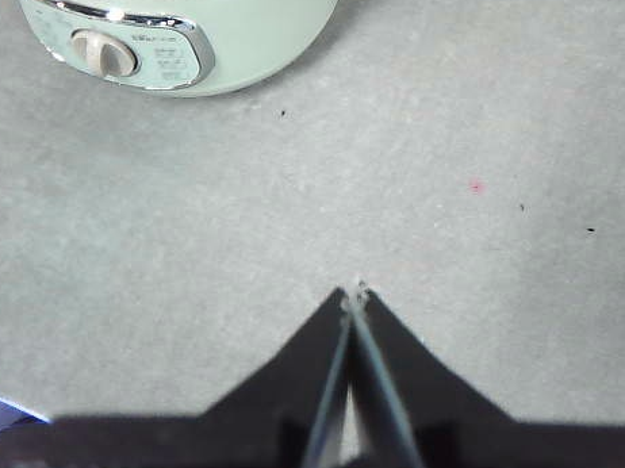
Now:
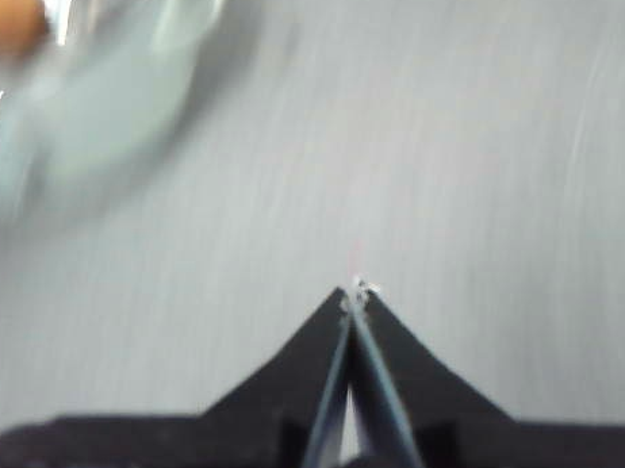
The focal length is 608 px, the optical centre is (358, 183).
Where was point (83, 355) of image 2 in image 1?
[229, 233]
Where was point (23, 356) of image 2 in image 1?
[180, 227]
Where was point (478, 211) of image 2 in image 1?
[606, 151]
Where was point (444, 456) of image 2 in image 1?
on the gripper
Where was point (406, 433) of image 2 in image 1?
on the gripper
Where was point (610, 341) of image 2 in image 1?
out of view
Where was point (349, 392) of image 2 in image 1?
on the gripper
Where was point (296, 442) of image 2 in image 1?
on the gripper
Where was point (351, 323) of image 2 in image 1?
on the gripper
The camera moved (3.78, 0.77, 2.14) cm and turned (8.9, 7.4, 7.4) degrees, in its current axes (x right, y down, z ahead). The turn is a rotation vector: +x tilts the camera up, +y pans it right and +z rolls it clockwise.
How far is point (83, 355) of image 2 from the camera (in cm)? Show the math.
Match in image 1: (229, 233)
Lens distortion: small
Without the rotation = (229, 233) rotated by (-8.9, -7.4, -7.4) degrees = (154, 356)
Shift in x = 154 - 83 = 71 px
Pixels from centre = 154 - 358 = -204 px
Depth = (focal length * move right - pixels from centre * move ahead) / shift = (608 * 3.78 - (-204) * 2.14) / 71 = (2298.24 - (-436.56)) / 71 = 2734.8 / 71 = 38.5 cm
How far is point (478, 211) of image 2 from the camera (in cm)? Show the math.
Match in image 1: (606, 151)
Lens distortion: small
Without the rotation = (606, 151) rotated by (-8.9, -7.4, -7.4) degrees = (519, 219)
Shift in x = 519 - 478 = 41 px
Pixels from centre = 519 - 358 = 161 px
Depth = (focal length * move right - pixels from centre * move ahead) / shift = (608 * 3.78 - 161 * 2.14) / 41 = (2298.24 - 344.54) / 41 = 1953.7 / 41 = 47.7 cm
